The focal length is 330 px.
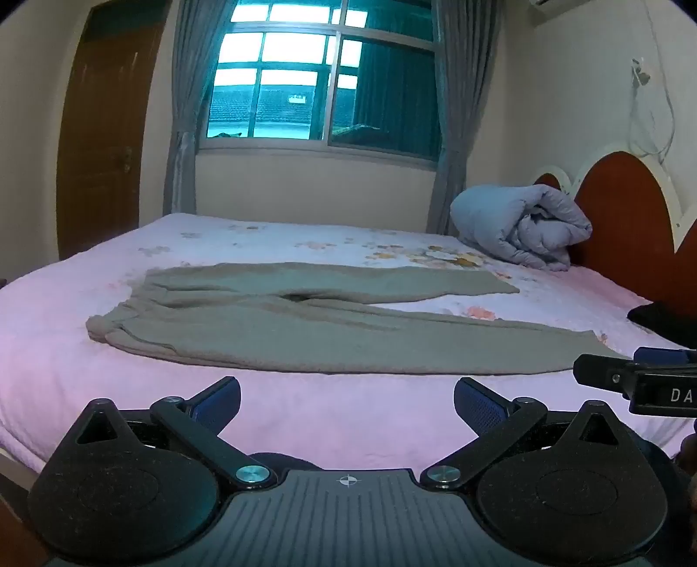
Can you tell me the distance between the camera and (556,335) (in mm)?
531

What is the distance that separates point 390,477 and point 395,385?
304 millimetres

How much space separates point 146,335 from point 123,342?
0.034 m

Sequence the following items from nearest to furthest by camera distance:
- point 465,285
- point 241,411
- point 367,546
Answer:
point 367,546
point 241,411
point 465,285

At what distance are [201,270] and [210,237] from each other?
0.475 metres

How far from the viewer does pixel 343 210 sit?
2005 mm

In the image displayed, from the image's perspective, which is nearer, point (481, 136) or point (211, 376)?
point (211, 376)

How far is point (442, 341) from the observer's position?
473 mm

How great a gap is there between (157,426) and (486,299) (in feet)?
2.329

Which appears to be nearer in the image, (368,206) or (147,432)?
(147,432)

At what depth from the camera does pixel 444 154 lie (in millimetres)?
1911

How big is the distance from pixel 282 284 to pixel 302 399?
1.103 feet

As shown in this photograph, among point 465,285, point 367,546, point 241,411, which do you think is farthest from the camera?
point 465,285

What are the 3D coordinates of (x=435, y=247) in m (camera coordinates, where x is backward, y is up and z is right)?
(-1.265, 0.221, 0.347)

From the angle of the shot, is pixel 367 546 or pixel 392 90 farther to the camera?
pixel 392 90

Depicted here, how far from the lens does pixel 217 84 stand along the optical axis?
1.694m

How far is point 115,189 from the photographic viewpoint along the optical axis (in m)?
1.695

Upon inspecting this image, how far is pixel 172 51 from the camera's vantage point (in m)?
1.398

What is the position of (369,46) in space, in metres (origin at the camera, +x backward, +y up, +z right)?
(-1.713, 1.737, 0.138)

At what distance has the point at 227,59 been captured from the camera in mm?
1628

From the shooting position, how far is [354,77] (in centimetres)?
180.3

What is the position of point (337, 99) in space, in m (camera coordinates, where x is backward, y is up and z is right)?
(-1.848, 1.330, -0.072)

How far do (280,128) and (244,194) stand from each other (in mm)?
502
